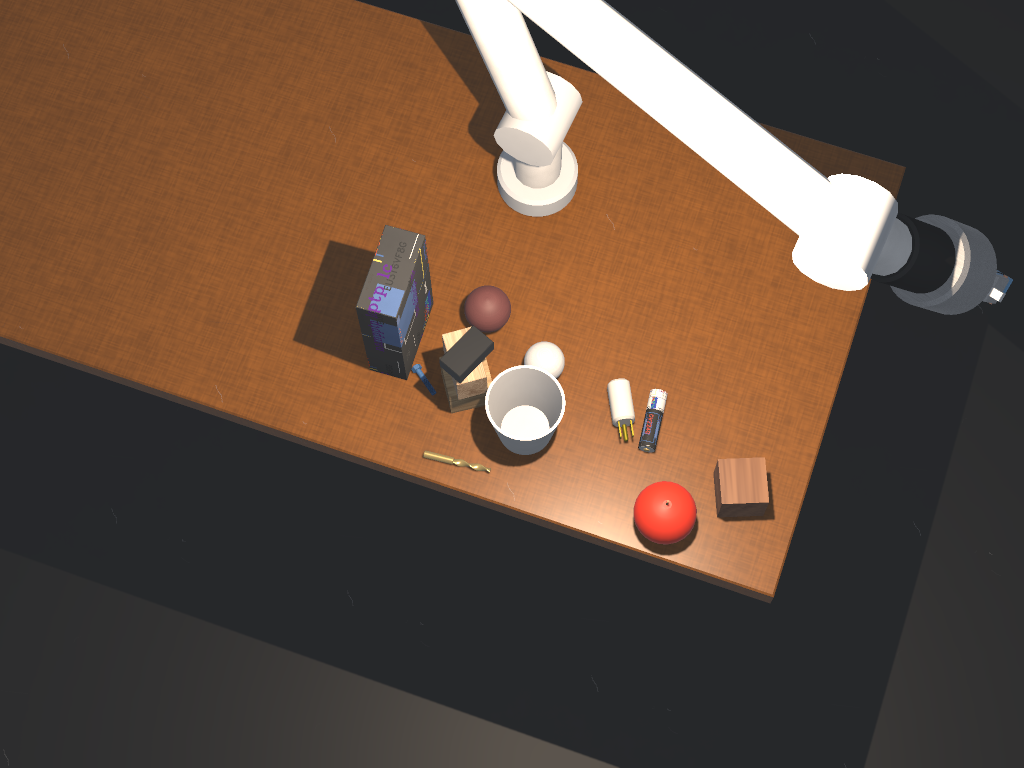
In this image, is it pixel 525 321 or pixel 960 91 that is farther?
pixel 960 91

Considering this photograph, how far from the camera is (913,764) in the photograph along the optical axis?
2483 millimetres

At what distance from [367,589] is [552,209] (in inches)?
33.99

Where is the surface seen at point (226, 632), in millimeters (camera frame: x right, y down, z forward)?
(-415, 361, 2556)

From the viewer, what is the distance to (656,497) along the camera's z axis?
1754mm

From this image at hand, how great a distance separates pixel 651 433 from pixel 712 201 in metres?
0.287

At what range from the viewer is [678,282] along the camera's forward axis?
1.899m

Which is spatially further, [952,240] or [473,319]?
[473,319]

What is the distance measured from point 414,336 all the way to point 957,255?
1.864ft

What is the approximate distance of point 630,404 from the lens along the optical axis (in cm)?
182.1

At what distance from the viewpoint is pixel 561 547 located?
2597 mm

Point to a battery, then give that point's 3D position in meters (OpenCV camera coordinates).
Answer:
(652, 420), at (0.146, 0.038, 1.824)

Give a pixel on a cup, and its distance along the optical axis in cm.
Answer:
(525,408), 184.5 cm

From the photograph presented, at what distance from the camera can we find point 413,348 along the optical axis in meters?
1.845

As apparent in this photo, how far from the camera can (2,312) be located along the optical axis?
6.208 ft

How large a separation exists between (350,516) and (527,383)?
87.3 cm

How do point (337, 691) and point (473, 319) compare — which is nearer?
point (473, 319)

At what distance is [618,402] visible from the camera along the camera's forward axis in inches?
71.62

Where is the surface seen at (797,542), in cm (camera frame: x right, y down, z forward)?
(42.2, 23.4, 259.8)
